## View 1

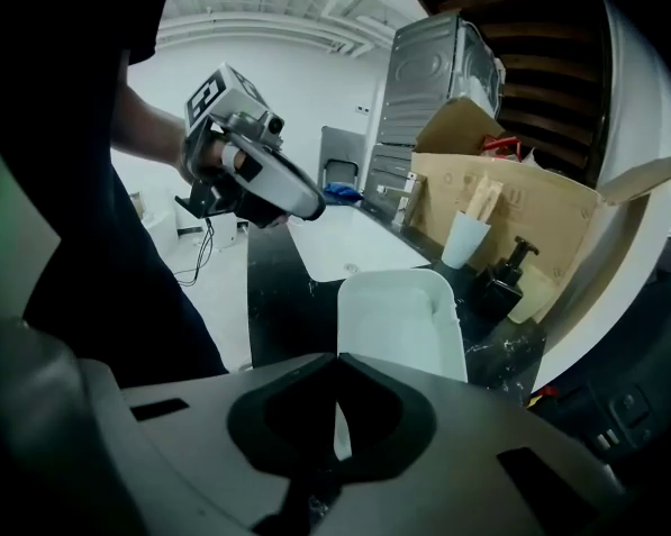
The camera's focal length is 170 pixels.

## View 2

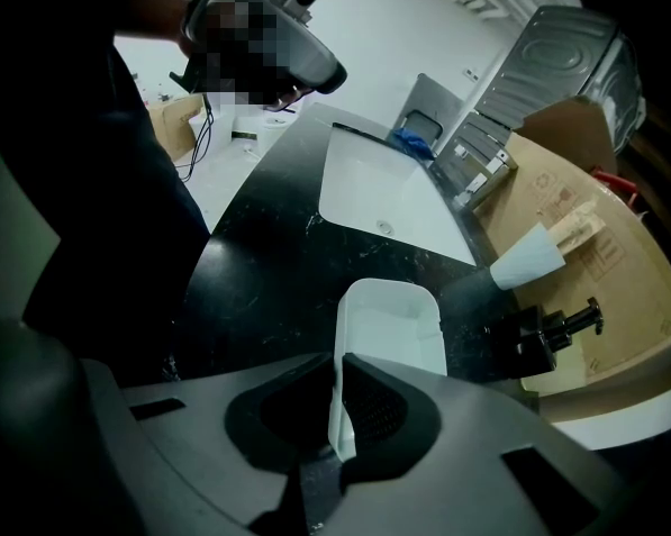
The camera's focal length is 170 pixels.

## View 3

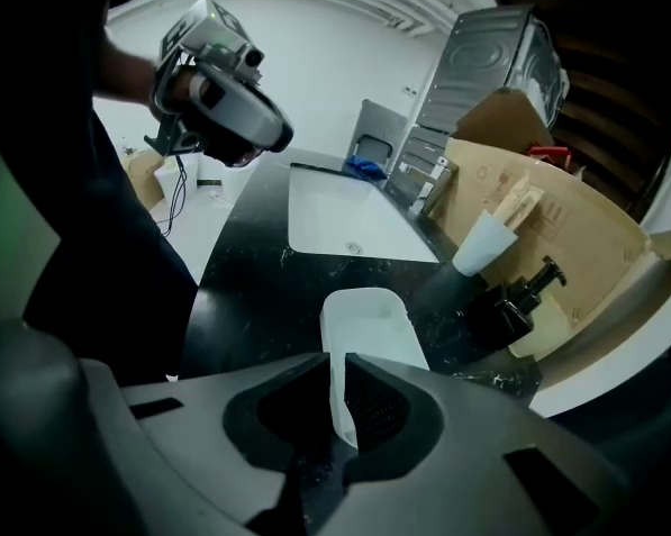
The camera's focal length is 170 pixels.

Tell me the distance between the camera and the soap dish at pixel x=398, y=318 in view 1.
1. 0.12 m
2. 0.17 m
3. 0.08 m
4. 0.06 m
1
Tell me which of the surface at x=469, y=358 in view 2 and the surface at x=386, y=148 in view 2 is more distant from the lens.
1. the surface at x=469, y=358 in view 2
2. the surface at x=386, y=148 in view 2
2
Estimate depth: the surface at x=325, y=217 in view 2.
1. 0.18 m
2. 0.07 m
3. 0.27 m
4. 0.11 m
1
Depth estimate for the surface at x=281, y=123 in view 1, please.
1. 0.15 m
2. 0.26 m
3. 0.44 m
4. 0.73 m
1
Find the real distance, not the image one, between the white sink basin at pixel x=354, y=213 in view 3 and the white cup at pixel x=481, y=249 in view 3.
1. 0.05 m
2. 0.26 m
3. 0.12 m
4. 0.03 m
2
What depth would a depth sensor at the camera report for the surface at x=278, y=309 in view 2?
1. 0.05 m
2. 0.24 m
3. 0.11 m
3
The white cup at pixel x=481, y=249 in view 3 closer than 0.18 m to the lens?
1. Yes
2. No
2
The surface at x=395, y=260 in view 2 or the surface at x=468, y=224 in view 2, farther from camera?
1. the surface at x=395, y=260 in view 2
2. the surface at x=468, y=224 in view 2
2
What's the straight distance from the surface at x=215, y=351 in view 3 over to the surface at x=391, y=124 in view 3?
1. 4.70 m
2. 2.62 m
2
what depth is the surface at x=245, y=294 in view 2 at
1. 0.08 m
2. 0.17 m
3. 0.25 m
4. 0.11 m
4
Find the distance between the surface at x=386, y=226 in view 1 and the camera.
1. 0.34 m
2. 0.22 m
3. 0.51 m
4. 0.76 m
3
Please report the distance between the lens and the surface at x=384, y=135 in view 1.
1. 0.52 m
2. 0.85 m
2
